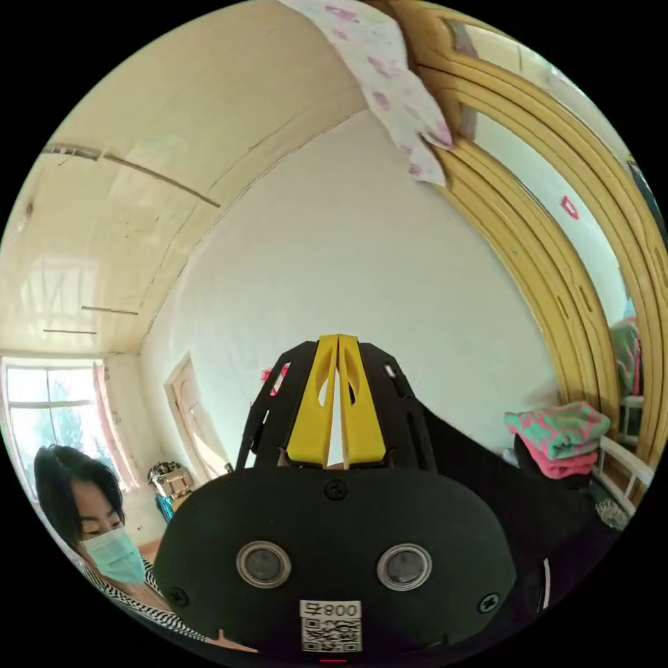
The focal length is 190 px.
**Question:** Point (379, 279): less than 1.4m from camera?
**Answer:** Yes.

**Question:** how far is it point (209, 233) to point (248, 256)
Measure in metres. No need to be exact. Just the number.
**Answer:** 0.9

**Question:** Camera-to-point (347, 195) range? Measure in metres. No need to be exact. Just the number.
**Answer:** 1.1

